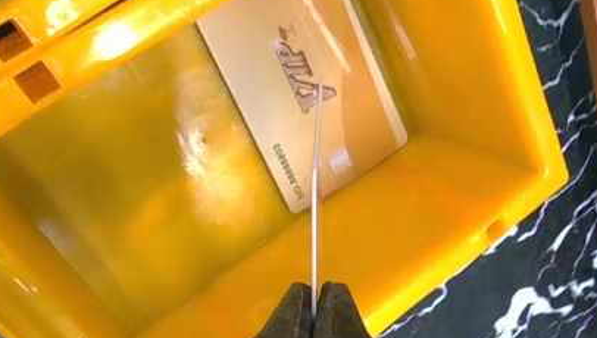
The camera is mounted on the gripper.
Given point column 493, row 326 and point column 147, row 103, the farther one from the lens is point column 493, row 326.
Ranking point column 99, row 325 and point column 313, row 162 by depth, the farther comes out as point column 313, row 162.
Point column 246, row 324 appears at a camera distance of 223 mm.
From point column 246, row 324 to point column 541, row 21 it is 188 mm.
